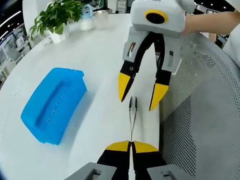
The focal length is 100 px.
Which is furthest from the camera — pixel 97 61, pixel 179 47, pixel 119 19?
pixel 119 19

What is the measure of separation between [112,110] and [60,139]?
0.427ft

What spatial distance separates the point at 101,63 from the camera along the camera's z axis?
310mm

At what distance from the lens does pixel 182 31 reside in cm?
9.5

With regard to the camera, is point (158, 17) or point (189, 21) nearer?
point (158, 17)

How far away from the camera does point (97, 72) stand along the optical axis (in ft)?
0.929

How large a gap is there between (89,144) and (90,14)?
72.9 cm

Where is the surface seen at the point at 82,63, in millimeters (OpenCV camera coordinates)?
(-134, -90, 318)

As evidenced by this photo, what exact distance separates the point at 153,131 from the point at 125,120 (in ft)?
0.193

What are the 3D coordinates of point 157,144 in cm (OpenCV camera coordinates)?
(6.6, 9.9, 14.8)

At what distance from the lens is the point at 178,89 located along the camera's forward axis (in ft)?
0.732

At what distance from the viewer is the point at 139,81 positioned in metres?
0.249

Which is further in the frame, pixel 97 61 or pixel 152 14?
pixel 97 61

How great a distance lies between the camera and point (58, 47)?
1.534ft

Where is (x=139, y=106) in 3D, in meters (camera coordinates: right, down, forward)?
(0.042, 0.035, 0.203)

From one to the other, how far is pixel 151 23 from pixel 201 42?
0.532ft

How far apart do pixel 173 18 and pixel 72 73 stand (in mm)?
227

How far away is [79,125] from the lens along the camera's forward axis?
182 mm

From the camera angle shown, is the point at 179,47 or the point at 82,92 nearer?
the point at 179,47

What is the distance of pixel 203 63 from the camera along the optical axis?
15.7 centimetres

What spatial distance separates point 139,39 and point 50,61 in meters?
0.433

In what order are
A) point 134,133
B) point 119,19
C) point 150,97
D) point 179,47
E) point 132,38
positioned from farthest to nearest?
point 119,19 > point 150,97 > point 134,133 > point 132,38 > point 179,47

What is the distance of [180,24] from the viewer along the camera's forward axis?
8.6 centimetres
